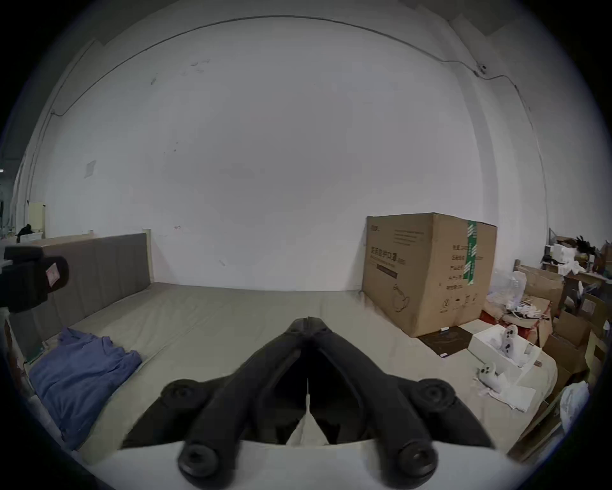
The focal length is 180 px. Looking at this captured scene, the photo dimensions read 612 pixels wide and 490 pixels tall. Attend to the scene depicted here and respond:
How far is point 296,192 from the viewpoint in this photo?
107.2cm

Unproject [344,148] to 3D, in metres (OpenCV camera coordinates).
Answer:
(0.251, -0.629, 1.055)

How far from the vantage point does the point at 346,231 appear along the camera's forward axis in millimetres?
1133

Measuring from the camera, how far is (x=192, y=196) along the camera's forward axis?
3.291 ft

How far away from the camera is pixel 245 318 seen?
0.725m

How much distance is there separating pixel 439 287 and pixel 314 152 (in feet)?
3.293

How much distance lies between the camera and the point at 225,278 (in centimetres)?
108.3

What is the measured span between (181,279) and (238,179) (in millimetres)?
781

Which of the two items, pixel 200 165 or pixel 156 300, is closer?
pixel 156 300

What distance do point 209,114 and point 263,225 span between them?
2.994 ft

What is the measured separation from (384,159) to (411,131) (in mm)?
391

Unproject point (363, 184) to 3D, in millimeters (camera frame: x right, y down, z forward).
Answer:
(378, -396, 1101)

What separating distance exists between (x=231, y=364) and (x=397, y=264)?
778 mm

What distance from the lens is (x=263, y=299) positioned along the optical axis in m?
0.957

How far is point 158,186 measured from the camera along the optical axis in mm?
958

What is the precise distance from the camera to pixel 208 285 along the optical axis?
1076mm

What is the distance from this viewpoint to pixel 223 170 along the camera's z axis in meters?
1.007

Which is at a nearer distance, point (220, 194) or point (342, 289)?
point (220, 194)

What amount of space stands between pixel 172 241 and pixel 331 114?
4.515ft

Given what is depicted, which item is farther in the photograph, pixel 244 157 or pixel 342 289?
pixel 342 289

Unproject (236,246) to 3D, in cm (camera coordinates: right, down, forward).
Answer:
(-43.1, 0.5, 107.2)
